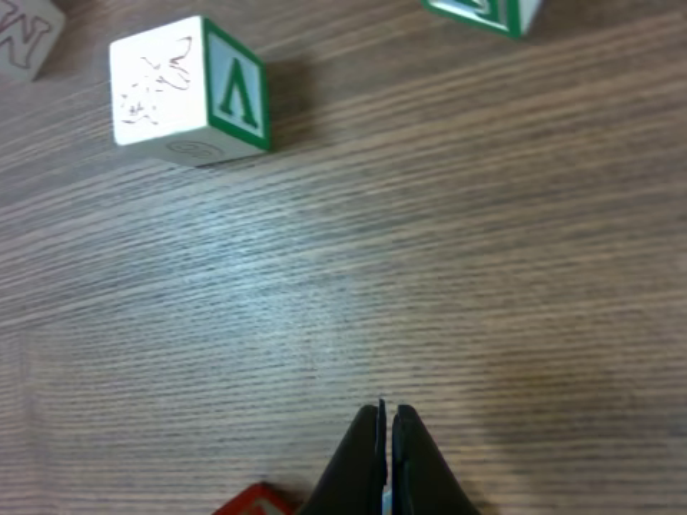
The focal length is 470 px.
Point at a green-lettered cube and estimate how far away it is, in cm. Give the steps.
Pixel: (189, 93)
Edges: (112, 97), (265, 85)
Size in the image = sqrt((265 - 112)^2 + (97 - 85)^2) = 153 px
True size: about 4.1 cm
Depth = focal length * true size / size in the image = 470 * 4.1 / 153 = 12.6 cm
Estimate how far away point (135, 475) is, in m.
0.157
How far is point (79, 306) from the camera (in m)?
0.167
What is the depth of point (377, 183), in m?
0.133
